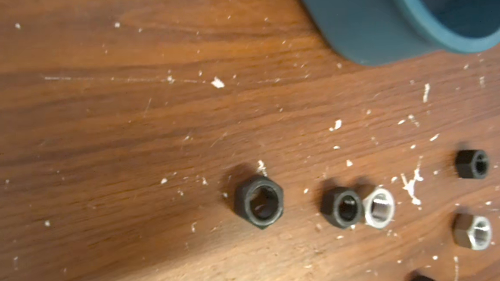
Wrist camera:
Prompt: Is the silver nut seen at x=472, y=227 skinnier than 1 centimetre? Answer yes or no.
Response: no

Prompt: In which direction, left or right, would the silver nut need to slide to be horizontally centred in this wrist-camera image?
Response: left

